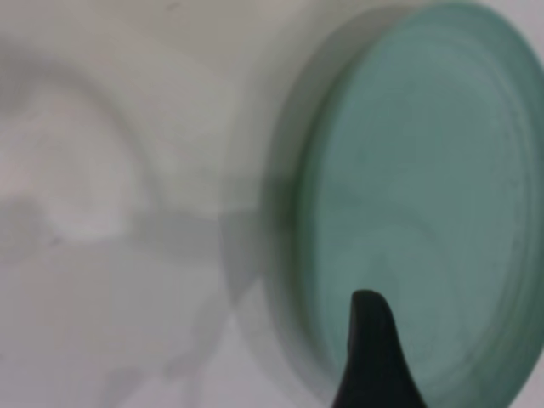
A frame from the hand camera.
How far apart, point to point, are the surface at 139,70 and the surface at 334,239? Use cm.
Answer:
The direct distance between the surface at 139,70 and the surface at 334,239 works out to 10.0 cm.
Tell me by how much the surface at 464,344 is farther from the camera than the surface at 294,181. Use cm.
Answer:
The surface at 464,344 sits deeper in the scene than the surface at 294,181, by 6.8 cm.
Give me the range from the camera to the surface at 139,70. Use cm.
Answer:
Seen from the camera, the surface at 139,70 lies at a depth of 16.4 cm.
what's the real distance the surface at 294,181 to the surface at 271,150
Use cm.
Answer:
Measured in 3D, the distance from the surface at 294,181 to the surface at 271,150 is 1.7 cm.
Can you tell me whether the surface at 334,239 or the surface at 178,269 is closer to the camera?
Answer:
Comparing how far the surface at 334,239 and the surface at 178,269 are from the camera, the nearer is the surface at 178,269.
